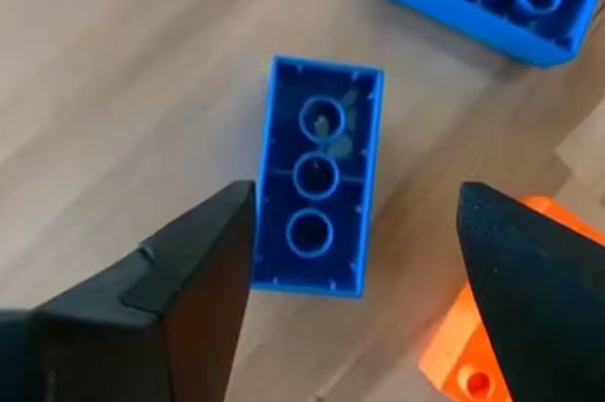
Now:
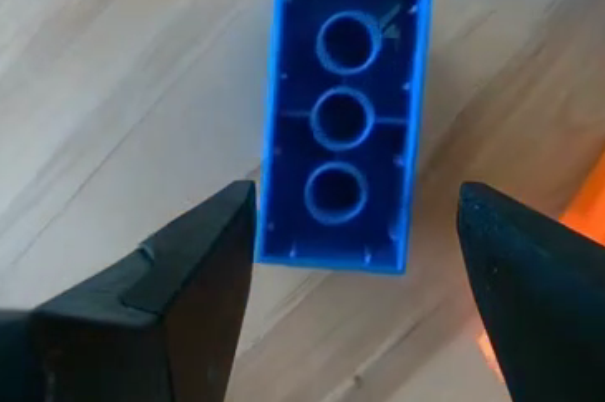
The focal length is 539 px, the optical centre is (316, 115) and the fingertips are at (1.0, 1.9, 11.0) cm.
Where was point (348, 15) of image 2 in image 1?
[323, 99]
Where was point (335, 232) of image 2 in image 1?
[308, 265]
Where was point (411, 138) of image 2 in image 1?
[368, 191]
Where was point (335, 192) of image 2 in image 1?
[309, 233]
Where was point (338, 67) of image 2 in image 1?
[314, 136]
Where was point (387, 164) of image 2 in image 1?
[348, 212]
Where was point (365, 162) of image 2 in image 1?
[331, 211]
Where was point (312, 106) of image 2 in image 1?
[293, 166]
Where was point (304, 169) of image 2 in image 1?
[286, 214]
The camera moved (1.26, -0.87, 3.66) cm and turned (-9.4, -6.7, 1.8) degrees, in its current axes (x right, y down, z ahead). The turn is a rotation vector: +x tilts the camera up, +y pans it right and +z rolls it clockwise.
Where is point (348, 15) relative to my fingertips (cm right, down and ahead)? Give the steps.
In image 1: (323, 99)
Lens distortion: small
Without the rotation = (323, 99) rotated by (9.4, 6.7, -1.8) degrees = (385, 7)
Parallax in x = 385 - 348 = 37 px
Pixels from centre = 385 - 316 = 69 px
Depth = (focal length * move right - pixels from centre * move ahead) / parallax = (539 * 1.26 - 69 * 3.66) / 37 = (679.14 - 252.54) / 37 = 426.6 / 37 = 11.5 cm
Right of the camera = (x - centre x) * depth / focal length = (348 - 316) * 11.5 / 539 = 0.7 cm
Down from the camera = (y - centre y) * depth / focal length = (15 - 115) * 11.5 / 539 = -2.1 cm
From the fingertips = (right, down, depth) - fingertips = (0.7, -2.1, 11.5) - (1.0, 1.9, 11.0) = (-0.3, -4.0, 0.5) cm
Is that point where the fingertips would close? no
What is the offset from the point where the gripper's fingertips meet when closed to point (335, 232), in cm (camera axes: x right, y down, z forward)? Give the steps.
In image 1: (308, 265)
Lens distortion: small
Without the rotation = (308, 265) rotated by (9.4, 6.7, -1.8) degrees = (374, 173)
Parallax in y = 173 - 232 = -59 px
Pixels from centre = 173 - 115 = 58 px
Depth = (focal length * move down - pixels from centre * move ahead) / parallax = (539 * (-0.87) - 58 * 3.66) / (-59) = (-468.93 - 212.28) / (-59) = -681.21 / (-59) = 11.5 cm
Right of the camera = (x - centre x) * depth / focal length = (335 - 316) * 11.5 / 539 = 0.4 cm
Down from the camera = (y - centre y) * depth / focal length = (232 - 115) * 11.5 / 539 = 2.5 cm
From the fingertips = (right, down, depth) - fingertips = (0.4, 2.5, 11.5) - (1.0, 1.9, 11.0) = (-0.6, 0.6, 0.5) cm
Is that point where the fingertips would close? yes
